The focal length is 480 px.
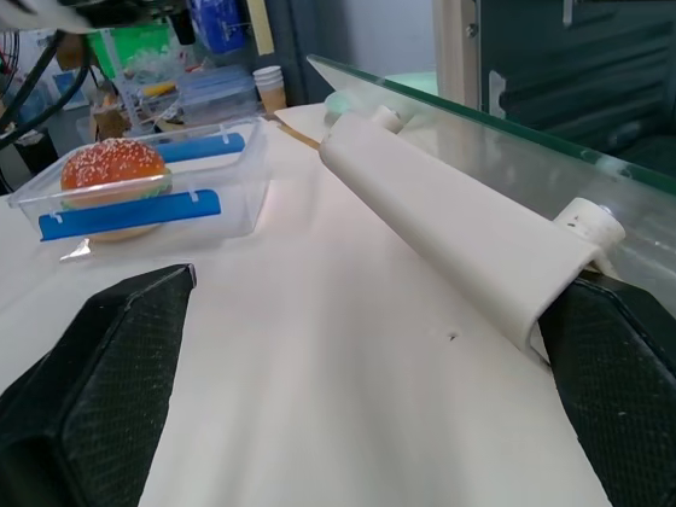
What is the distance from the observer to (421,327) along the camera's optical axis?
0.269 m

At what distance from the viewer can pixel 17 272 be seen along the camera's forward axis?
40.4cm

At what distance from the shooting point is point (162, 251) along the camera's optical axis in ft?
1.315

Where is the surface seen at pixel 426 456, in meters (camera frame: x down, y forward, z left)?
(0.086, 0.203, -0.037)

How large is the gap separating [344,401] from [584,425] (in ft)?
0.549

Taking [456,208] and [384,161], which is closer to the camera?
[456,208]

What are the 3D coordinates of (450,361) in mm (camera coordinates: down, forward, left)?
(55, 245, -58)

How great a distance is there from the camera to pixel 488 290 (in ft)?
0.304

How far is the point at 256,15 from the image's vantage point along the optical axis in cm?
100.9

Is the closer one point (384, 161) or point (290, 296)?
point (384, 161)

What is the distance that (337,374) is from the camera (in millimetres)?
250

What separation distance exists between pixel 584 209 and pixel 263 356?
20.7 cm

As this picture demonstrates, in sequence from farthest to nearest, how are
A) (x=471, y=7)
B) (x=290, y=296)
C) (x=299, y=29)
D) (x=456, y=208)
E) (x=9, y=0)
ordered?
(x=299, y=29) > (x=290, y=296) > (x=471, y=7) > (x=9, y=0) > (x=456, y=208)

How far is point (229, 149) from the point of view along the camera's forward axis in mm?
482

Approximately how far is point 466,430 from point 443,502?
0.035 m

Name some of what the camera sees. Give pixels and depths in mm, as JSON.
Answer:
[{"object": "food container", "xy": [143, 186], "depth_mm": 367}]

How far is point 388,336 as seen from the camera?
0.268 m

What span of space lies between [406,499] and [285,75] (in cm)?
102.6
